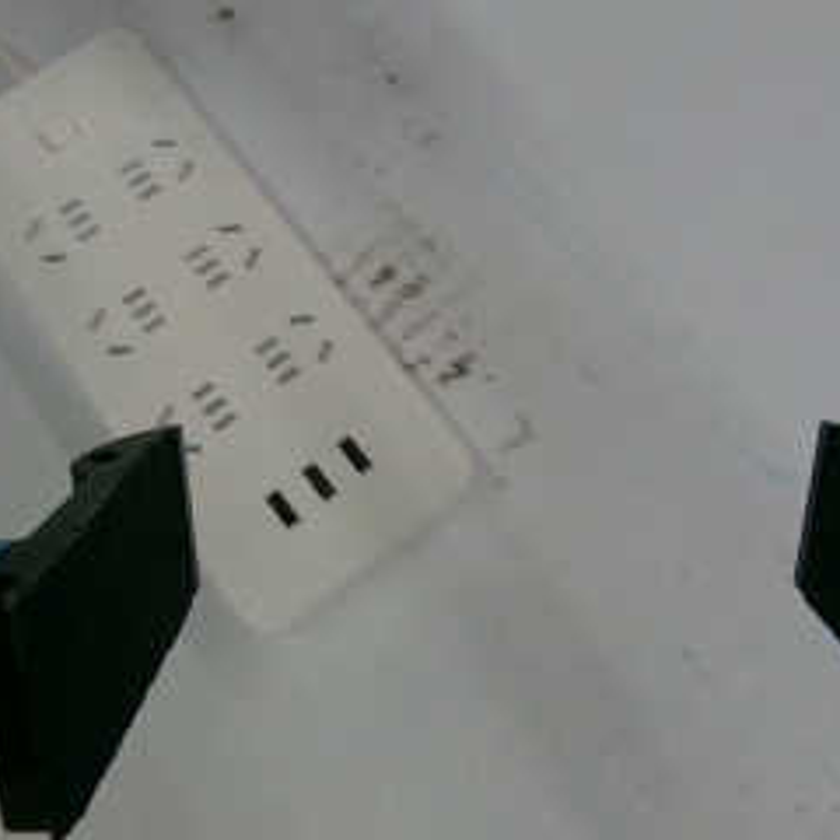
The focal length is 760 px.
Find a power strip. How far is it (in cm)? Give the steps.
Position in the image: (201, 316)
Edge pixels: (93, 396), (302, 249)
Size in pixels = √((302 - 93)² + (396 - 249)²) = 256 px
True size ≈ 8.4 cm
Distance = focal length · true size / size in pixels = 760 · 8.4 / 256 = 24.9 cm
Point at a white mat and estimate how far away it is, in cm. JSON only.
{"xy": [722, 211], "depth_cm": 29.0}
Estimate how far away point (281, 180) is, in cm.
29.5
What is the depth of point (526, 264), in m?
0.286
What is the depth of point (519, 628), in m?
0.253
